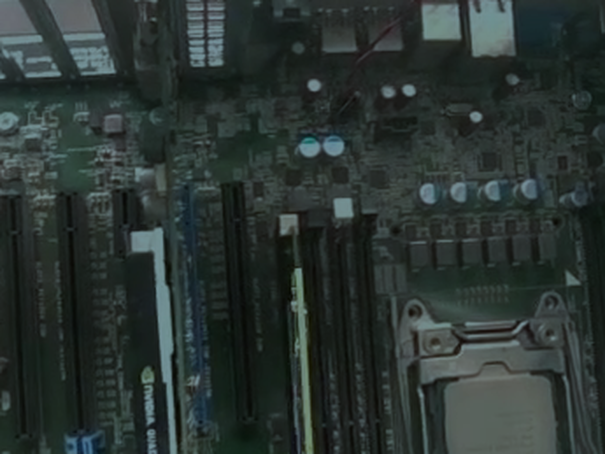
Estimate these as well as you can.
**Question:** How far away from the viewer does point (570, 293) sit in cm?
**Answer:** The camera is 28.3 cm from point (570, 293).

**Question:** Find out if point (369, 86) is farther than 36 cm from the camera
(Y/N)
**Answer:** N

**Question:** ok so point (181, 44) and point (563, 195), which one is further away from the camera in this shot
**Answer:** Point (563, 195) is deeper.

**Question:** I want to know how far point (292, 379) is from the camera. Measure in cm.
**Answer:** Maybe 25.8 cm.

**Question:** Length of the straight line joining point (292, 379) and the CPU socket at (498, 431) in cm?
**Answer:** Estimated: 8.2 cm.

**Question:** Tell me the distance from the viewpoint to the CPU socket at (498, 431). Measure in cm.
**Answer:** I'd estimate 26.3 cm.

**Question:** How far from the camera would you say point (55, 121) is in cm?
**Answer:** Approximately 26.8 cm.

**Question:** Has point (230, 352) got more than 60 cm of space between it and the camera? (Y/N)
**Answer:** N

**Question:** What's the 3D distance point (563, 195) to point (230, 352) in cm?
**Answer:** Roughly 14.8 cm.

